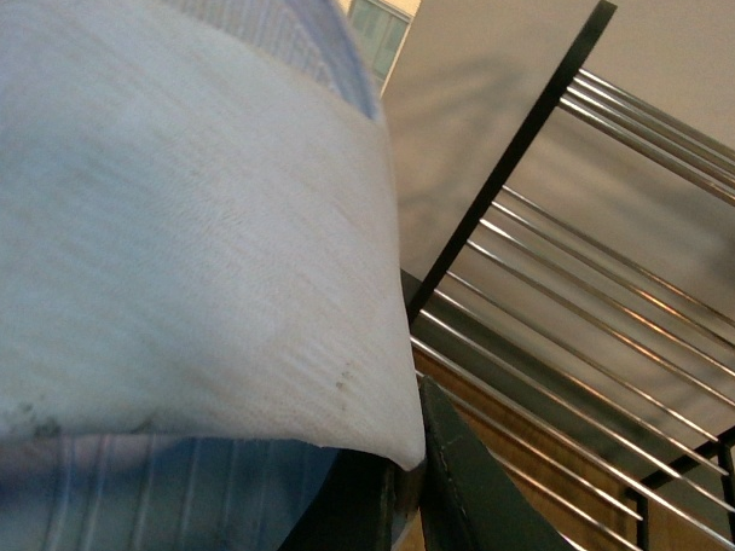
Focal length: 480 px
Q: Tell me the distance between the camera and pixel (318, 498). I need it in cm.
A: 6.3
Q: What's the z-distance of pixel (261, 475) from the camera? I need it in cm.
A: 9.1
Q: Next, the distance between pixel (318, 498) and pixel (324, 375). I need it in cm.
A: 1.6
Q: depth from camera for pixel (235, 296)
I need it in cm.
A: 6.2
